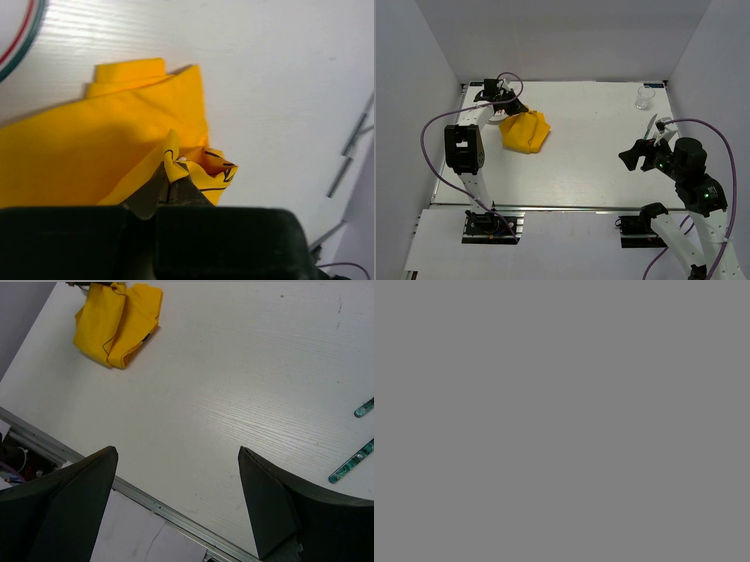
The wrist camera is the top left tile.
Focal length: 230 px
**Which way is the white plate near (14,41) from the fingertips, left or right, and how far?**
9.9 centimeters left.

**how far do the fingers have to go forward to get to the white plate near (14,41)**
Approx. 5.4 centimeters.

